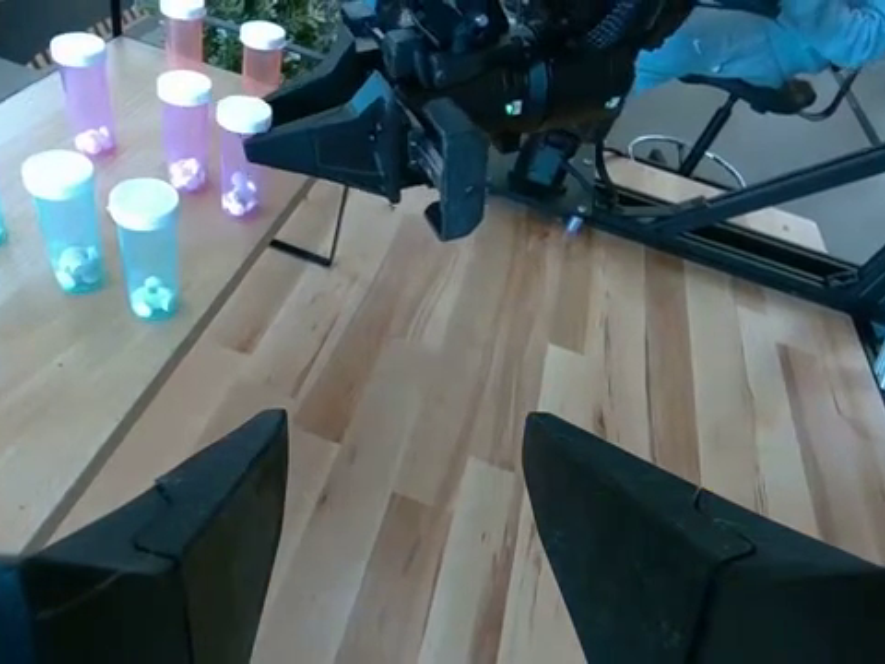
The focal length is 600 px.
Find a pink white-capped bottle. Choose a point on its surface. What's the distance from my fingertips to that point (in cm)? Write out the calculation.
Where the fingertips would meet: at (418, 441), depth ≈ 11.0 cm
Pink white-capped bottle: at (185, 85), depth ≈ 30.6 cm
Ahead = object depth − fingertip depth = 30.6 − 11.0 = 19.6 cm
Right of the fingertips ≈ -10.2 cm
Down from the fingertips ≈ -14.8 cm
Total distance = √(ahead² + right² + down²) = √(19.6² + (-10.2)² + (-14.8)²) = 26.6 cm
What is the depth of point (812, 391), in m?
0.547
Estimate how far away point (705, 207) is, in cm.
61.4
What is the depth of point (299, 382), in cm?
45.3
